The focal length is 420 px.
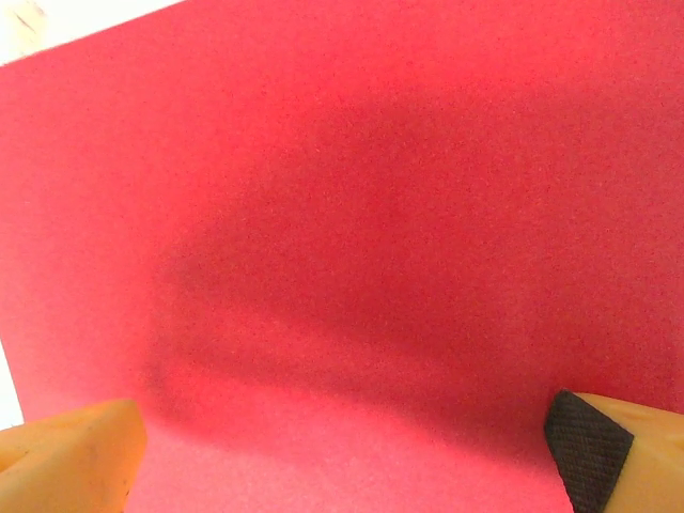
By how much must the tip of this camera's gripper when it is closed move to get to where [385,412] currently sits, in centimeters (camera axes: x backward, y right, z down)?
(-0.6, 0.8, 0.1)

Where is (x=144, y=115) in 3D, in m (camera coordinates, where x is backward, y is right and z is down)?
(-0.096, -0.046, -0.033)

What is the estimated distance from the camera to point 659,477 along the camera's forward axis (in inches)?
2.50

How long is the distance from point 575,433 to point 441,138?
6.7cm

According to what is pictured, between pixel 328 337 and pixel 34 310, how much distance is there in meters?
0.078

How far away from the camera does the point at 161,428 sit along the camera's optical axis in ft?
0.352

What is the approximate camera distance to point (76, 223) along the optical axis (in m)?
0.103

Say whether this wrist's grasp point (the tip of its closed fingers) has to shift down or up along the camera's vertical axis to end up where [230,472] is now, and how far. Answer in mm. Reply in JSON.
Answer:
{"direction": "down", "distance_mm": 20}

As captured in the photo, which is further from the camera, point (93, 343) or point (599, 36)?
point (93, 343)

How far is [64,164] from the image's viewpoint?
0.331ft

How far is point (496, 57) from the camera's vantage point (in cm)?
8.4

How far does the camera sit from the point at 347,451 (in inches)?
3.99

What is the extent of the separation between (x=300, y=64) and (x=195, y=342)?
7.0 cm

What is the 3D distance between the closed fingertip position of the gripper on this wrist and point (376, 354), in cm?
1.5

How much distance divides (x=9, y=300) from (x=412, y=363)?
0.105 meters

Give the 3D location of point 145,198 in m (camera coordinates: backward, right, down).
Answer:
(-0.100, -0.048, -0.014)

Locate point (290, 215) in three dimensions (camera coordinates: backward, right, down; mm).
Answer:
(-96, -13, -9)

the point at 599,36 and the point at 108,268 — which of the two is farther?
the point at 108,268

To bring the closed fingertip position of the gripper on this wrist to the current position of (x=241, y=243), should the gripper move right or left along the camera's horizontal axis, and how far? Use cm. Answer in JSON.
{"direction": "left", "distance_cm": 2.6}

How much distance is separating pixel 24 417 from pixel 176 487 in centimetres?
4.6

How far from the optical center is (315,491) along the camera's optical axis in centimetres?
10.4

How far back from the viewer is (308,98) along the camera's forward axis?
91mm

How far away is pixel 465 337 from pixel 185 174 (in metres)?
0.075

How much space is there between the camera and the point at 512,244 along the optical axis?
0.294ft
